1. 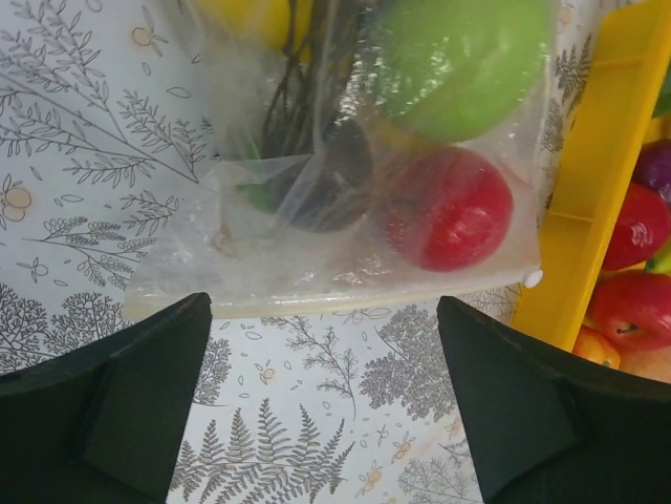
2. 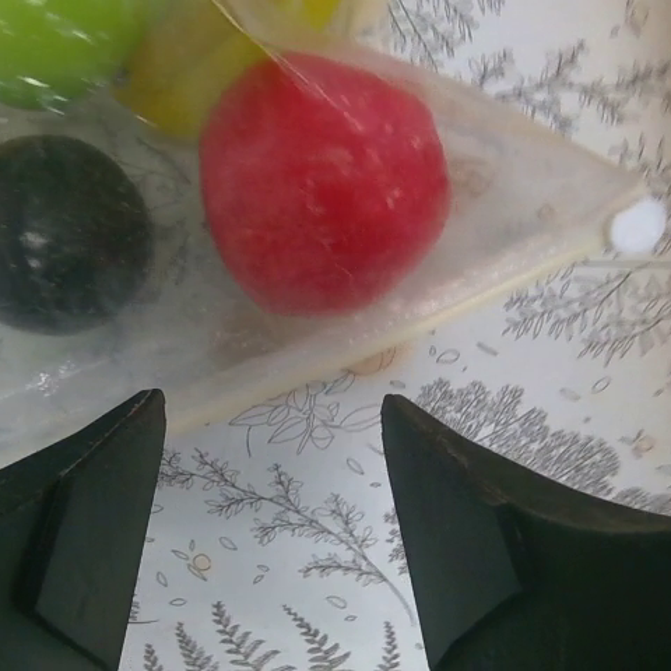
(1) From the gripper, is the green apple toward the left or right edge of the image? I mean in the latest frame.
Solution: left
